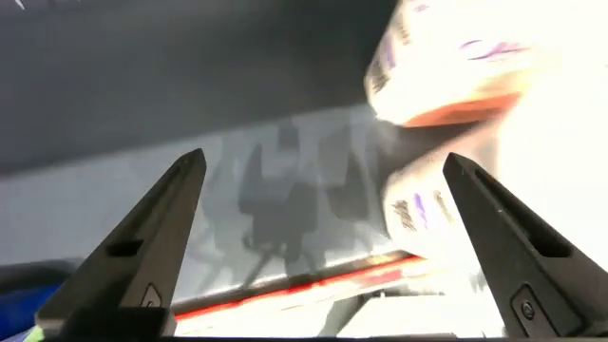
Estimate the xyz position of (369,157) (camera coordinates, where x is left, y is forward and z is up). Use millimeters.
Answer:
(-57, 277, 18)

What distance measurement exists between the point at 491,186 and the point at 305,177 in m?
0.175

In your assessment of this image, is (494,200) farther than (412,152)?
No

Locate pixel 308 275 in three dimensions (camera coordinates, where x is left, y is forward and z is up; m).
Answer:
(-0.003, 0.252, -0.079)

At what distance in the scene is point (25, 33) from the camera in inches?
11.08

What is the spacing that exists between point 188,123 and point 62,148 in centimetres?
10.8

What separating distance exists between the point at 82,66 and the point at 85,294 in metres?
0.297

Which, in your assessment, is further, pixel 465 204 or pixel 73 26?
pixel 73 26

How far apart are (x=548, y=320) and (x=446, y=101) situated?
192 mm

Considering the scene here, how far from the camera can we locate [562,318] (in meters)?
0.070

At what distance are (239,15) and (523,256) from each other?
0.308m

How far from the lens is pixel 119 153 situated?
10.52 inches

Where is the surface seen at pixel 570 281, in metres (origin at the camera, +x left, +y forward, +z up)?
(-0.061, 0.072, -0.024)

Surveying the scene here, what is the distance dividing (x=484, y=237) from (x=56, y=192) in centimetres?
30.6

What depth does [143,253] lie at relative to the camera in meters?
0.079

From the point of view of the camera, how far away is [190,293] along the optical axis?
0.243 metres

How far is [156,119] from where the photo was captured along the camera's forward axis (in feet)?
0.906

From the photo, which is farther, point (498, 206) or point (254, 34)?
point (254, 34)

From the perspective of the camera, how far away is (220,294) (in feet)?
0.796

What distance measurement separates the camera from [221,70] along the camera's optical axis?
0.951 feet

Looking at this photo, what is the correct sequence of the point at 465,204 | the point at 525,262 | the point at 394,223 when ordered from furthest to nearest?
the point at 394,223 > the point at 465,204 > the point at 525,262

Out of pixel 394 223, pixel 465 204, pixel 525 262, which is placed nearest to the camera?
pixel 525 262

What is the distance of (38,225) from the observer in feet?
0.819
